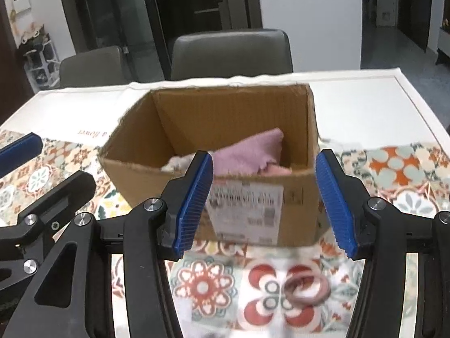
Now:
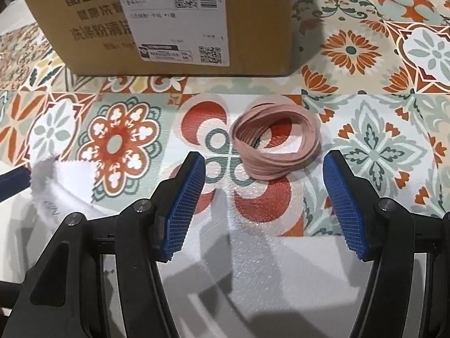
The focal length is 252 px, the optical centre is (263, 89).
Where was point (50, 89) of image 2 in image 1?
hidden
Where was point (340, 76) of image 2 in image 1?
hidden
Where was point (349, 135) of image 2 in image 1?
[347, 280]
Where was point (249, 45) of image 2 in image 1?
[290, 238]
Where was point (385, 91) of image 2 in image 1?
hidden
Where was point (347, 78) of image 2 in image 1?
hidden
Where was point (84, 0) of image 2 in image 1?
hidden
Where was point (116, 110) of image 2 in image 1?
[198, 265]
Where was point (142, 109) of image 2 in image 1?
[218, 266]
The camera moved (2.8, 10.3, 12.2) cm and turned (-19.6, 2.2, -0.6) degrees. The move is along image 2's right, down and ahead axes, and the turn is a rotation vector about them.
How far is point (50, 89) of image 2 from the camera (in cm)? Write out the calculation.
Match in image 1: hidden, so can't triangulate
Depth by eye ≈ 20.7 cm
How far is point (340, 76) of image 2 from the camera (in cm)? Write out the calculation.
Match in image 1: hidden, so can't triangulate
Depth by eye ≈ 18.6 cm
